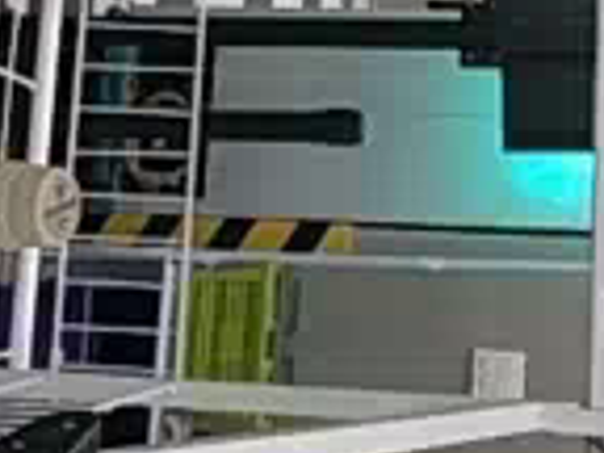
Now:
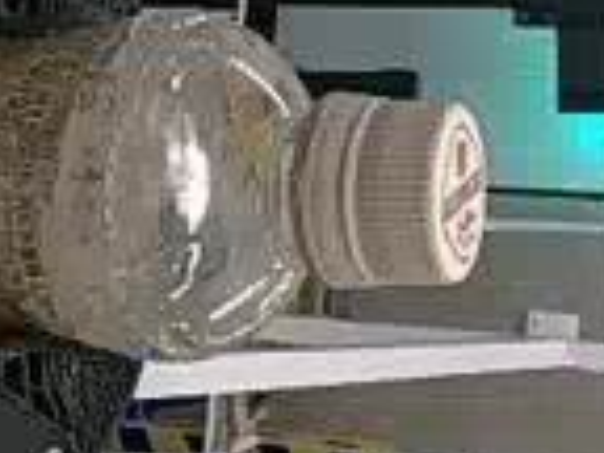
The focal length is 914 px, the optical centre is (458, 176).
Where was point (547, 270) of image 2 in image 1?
[492, 309]
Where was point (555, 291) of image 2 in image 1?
[501, 329]
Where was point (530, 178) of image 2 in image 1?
[473, 215]
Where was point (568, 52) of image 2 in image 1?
[513, 92]
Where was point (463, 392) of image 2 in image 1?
hidden
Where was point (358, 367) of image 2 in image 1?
[334, 447]
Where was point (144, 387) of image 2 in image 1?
out of view
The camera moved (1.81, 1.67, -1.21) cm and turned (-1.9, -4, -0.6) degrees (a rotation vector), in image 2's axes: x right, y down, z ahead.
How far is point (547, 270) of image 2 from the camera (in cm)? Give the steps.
Same point in image 1: (492, 309)
Lens distortion: small
Corrected for the turn = (492, 309) rotated by (1.9, 4, 0.6) degrees = (555, 279)
Shift in y = 279 - 270 = 9 px, too small to triangulate
Estimated depth: about 215.2 cm
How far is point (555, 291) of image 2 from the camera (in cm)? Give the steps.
Same point in image 1: (501, 329)
Lens distortion: small
Corrected for the turn = (501, 329) rotated by (1.9, 4, 0.6) degrees = (563, 300)
Shift in y = 300 - 291 = 9 px, too small to triangulate
Estimated depth: about 214.4 cm
